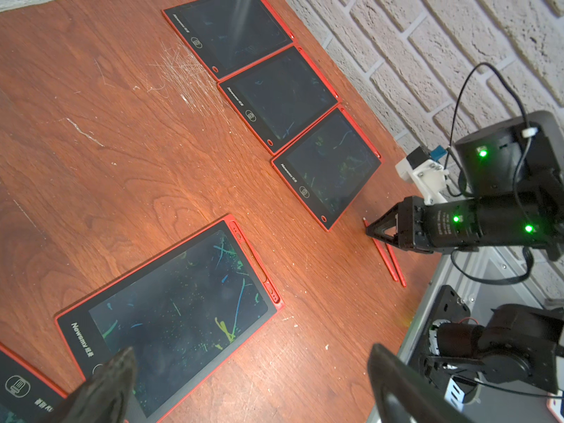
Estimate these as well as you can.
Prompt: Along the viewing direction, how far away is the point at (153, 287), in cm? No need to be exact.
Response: 26 centimetres

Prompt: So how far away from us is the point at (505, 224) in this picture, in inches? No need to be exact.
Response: 11 inches

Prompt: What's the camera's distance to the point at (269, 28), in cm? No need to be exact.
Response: 47 centimetres

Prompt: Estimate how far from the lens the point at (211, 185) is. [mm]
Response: 327 millimetres

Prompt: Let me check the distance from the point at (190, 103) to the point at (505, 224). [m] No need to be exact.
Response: 0.42 metres

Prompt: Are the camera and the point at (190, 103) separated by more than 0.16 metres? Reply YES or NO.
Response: YES

